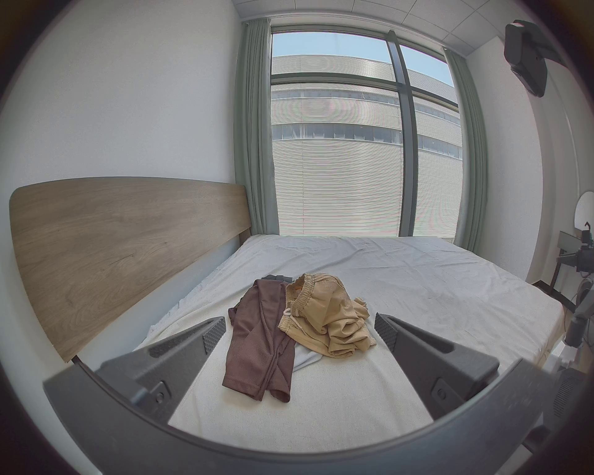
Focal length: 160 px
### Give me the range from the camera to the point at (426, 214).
about 1.41 m

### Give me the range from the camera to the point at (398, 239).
about 1.32 m

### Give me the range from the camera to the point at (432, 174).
about 1.31 m

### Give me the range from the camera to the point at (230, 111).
about 1.11 m

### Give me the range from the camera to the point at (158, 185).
about 0.47 m

